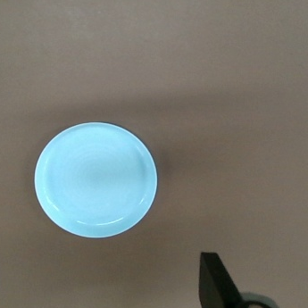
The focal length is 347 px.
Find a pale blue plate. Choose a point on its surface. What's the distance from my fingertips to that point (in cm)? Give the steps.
Where the fingertips would meet: at (101, 261), depth ≈ 16.4 cm
Pale blue plate: at (95, 179), depth ≈ 54.1 cm
Ahead = object depth - fingertip depth = 54.1 - 16.4 = 37.7 cm
Right of the fingertips ≈ -3.4 cm
Down from the fingertips ≈ 0.9 cm
Distance = sqrt(ahead^2 + right^2 + down^2) = sqrt(37.7^2 + (-3.4)^2 + 0.9^2) = 37.9 cm
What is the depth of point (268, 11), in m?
0.495
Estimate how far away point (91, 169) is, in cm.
53.8
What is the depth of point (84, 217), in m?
0.554
